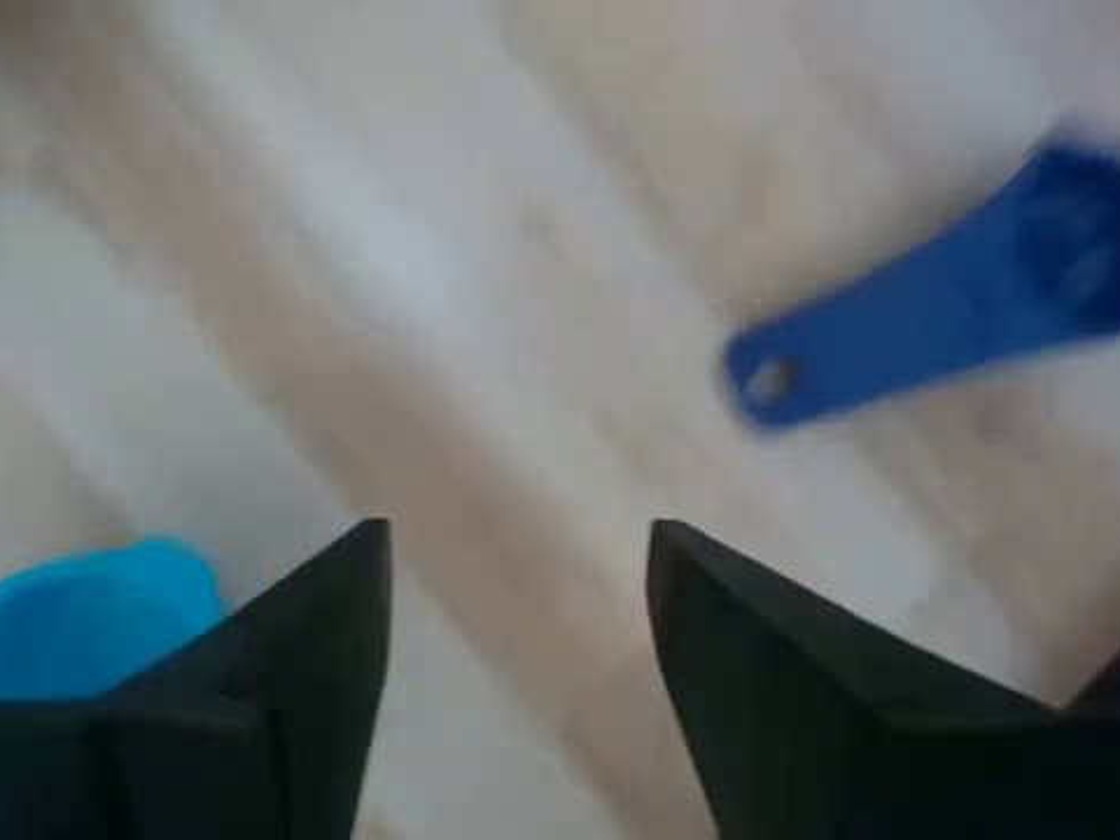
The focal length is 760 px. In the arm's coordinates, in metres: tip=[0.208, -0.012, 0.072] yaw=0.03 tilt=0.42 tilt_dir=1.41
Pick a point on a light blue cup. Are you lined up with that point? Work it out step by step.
Light blue cup: pixel (71, 619)
Where the gripper would land: (468, 517)
Offset right in the picture ≈ -0.082 m
Offset up in the picture ≈ -0.018 m
Picture right, in the arm's axes = (cos(yaw), sin(yaw)) = (cos(0.03), sin(0.03)) = (1.000, 0.030)
Picture up, in the arm's axes = (-sin(yaw), cos(yaw)) = (-0.030, 1.000)
Move = offset right × picture right + offset up × picture up = -0.082 × (1.000, 0.030) + (-0.018) × (-0.030, 1.000) = (-0.081, -0.020) m
New position = tip + move = (0.208, -0.012) + (-0.081, -0.020) = (0.127, -0.032) m
Distance to move = √((-0.081)² + (-0.020)²) = 0.083 m
Lined up (within 0.02 m)? 0.083 ≥ 0.02, so no
